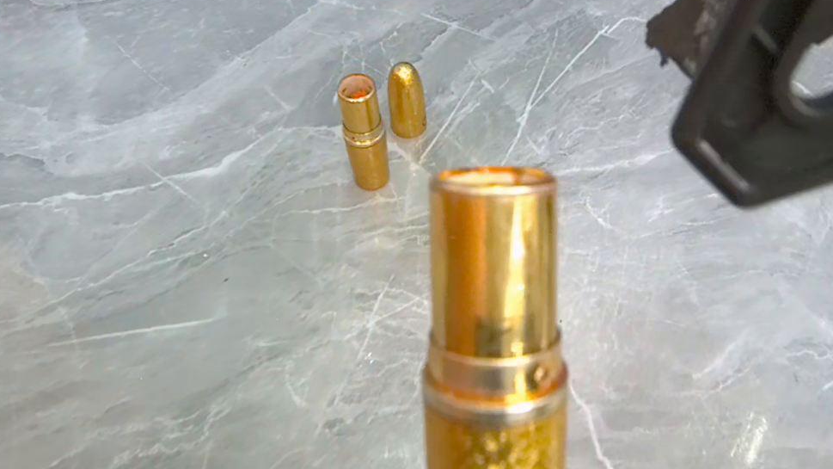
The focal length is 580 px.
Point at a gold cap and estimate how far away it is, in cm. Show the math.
Location: (405, 77)
Edge pixels: (405, 62), (408, 137)
Size in the image = sqrt((408 - 405)^2 + (137 - 62)^2) = 75 px
Actual size: about 3.8 cm
Distance = focal length * actual size / size in the image = 580 * 3.8 / 75 = 29.4 cm
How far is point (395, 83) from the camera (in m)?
0.288
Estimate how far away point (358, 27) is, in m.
0.357
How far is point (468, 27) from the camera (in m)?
0.363
